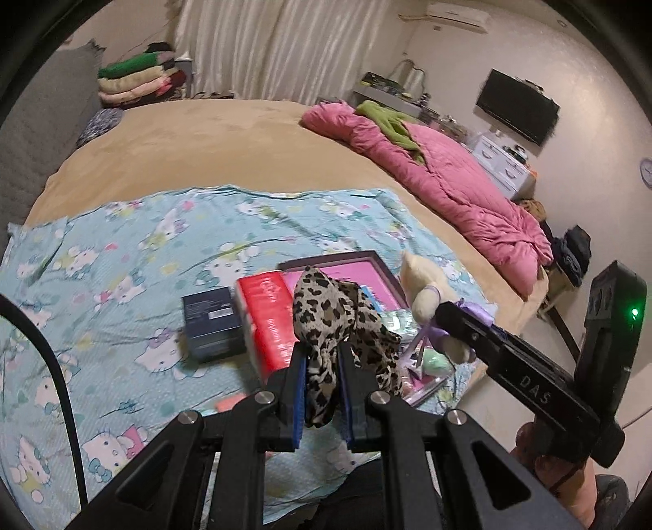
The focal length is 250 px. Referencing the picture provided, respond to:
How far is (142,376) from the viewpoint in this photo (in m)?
0.268

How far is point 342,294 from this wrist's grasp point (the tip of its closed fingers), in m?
0.031

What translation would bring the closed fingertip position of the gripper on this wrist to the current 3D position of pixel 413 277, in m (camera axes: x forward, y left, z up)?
(0.061, -0.072, 0.041)

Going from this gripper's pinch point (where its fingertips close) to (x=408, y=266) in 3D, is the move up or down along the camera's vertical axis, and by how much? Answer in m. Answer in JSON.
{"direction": "up", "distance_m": 0.049}

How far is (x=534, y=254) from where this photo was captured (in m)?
0.679

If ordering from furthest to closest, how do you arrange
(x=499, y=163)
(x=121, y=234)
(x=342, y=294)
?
(x=499, y=163) > (x=121, y=234) > (x=342, y=294)

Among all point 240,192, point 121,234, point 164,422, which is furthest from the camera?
point 240,192

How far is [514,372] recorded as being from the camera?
9.5cm

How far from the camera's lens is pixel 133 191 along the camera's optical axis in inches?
18.98

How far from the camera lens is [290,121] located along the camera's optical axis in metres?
1.116

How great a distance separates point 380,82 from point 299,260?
3.295 meters

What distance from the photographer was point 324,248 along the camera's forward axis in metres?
0.544

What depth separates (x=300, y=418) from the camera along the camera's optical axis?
7.6 cm

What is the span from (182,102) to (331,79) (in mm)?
2085

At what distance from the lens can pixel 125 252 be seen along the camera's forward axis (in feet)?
1.252

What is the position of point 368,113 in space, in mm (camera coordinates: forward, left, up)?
(953, -206, 798)

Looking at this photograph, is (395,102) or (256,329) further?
(395,102)

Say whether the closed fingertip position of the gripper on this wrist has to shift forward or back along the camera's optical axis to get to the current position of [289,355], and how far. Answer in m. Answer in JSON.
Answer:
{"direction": "forward", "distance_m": 0.146}

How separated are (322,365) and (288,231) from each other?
1.556ft

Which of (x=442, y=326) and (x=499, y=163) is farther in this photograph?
(x=499, y=163)

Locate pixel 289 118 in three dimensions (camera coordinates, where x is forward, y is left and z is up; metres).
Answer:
(1.155, 0.188, 0.923)

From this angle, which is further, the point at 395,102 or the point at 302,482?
the point at 395,102

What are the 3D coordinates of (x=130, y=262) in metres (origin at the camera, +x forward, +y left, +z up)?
(0.372, 0.369, 0.042)

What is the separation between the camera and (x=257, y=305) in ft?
1.006

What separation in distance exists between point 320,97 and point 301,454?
3.364 metres

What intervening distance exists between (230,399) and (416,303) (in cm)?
26.5

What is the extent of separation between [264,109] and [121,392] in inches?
60.87
